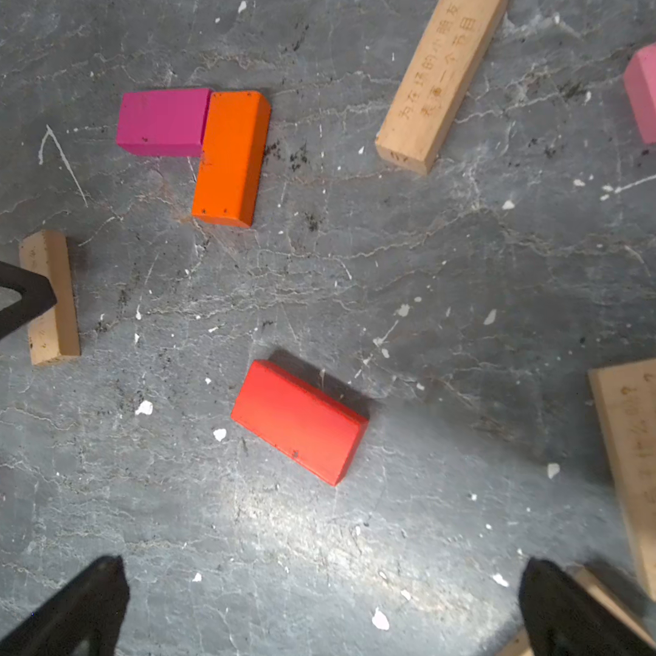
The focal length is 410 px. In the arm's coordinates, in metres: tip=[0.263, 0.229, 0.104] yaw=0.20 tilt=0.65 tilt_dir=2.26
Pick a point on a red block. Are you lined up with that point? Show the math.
Red block: at (299, 420)
Going straight down, the gripper lands at: (404, 486)
Error right in the picture ≈ -0.045 m
Error up in the picture ≈ 0.026 m
Picture right, in the arm's axes = (cos(yaw), sin(yaw)) = (cos(0.20), sin(0.20)) = (0.980, 0.199)
Picture up, in the arm's axes = (-sin(yaw), cos(yaw)) = (-0.199, 0.980)
Move = error right · picture right + error up · picture up = -0.045 · (0.980, 0.199) + 0.026 · (-0.199, 0.980) = (-0.049, 0.017) m
Goal = tip + move = (0.263, 0.229) + (-0.049, 0.017) = (0.214, 0.246) m
Distance to move = √((-0.049)² + 0.017²) = 0.052 m
Lined up (within 0.02 m)? 0.052 ≥ 0.02, so no
